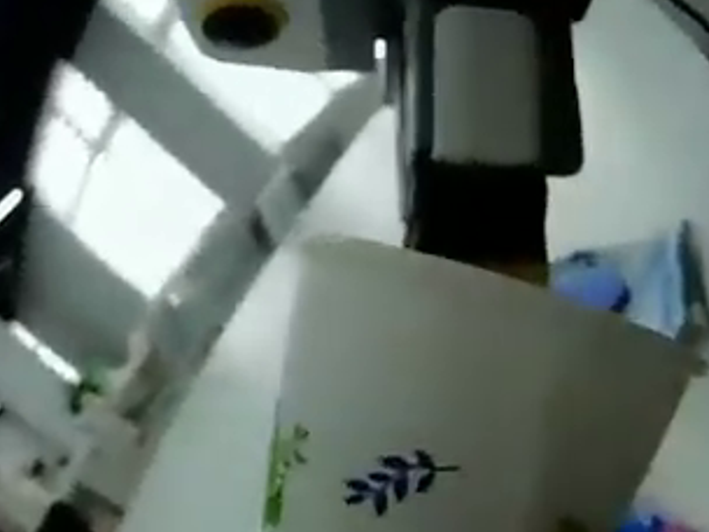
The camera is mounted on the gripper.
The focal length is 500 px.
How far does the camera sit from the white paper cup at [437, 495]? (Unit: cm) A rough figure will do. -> 6 centimetres from the camera.
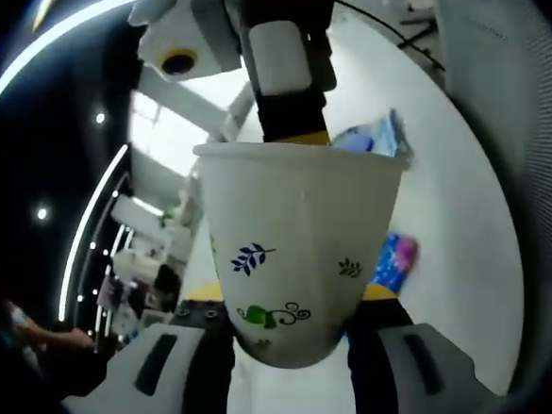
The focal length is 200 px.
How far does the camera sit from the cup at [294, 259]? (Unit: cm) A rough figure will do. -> 6 centimetres from the camera.
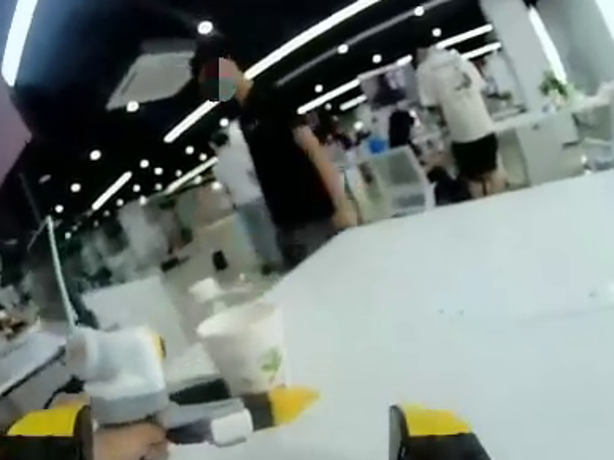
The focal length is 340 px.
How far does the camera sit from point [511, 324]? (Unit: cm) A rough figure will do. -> 34 centimetres from the camera.
